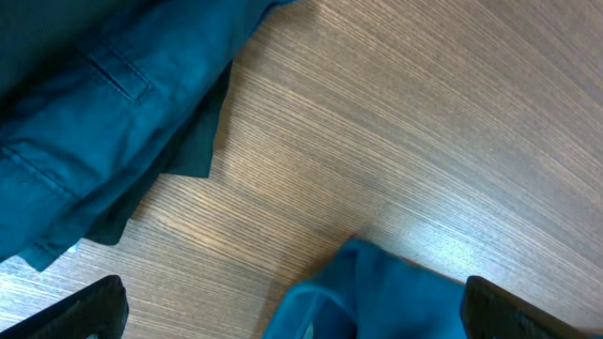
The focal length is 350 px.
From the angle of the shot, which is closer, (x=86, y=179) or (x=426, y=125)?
(x=86, y=179)

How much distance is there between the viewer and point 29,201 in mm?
151

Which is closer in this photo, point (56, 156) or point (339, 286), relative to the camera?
point (56, 156)

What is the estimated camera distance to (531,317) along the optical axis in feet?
0.229

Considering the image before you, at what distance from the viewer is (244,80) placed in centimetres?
25.3

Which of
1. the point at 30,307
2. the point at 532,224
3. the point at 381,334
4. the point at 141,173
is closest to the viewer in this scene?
the point at 141,173

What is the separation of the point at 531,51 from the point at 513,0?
0.161ft

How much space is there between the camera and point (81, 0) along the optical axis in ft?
0.412

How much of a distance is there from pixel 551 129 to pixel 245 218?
11.92 inches

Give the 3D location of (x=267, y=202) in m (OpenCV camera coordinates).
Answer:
(-0.027, 0.026, 0.273)

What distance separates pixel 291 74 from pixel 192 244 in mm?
149

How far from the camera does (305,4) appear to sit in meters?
0.255

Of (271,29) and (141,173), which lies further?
(271,29)

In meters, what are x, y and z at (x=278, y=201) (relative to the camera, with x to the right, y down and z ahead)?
(-0.018, 0.025, 0.275)

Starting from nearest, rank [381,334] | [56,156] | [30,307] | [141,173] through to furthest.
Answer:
[56,156], [141,173], [30,307], [381,334]

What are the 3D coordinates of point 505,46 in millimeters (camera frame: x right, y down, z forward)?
(179, -108, 306)

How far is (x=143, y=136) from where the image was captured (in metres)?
0.177

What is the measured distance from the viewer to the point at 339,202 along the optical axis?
0.948 feet

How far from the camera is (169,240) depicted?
257mm

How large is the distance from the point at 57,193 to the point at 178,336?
168 millimetres

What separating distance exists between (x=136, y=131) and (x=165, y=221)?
0.101 m

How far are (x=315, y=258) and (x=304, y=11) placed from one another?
0.195 meters

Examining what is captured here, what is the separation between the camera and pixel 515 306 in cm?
7.5
